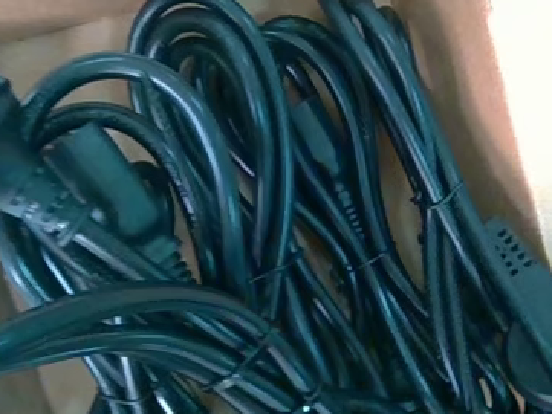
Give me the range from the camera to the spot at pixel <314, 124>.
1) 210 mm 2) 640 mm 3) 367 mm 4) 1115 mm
1) 210 mm

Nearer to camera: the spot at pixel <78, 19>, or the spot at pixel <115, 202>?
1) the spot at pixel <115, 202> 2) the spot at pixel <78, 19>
1) the spot at pixel <115, 202>

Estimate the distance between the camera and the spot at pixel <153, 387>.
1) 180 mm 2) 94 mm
1) 180 mm

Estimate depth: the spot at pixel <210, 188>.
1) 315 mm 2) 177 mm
2) 177 mm

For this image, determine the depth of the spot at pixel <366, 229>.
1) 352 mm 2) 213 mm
2) 213 mm

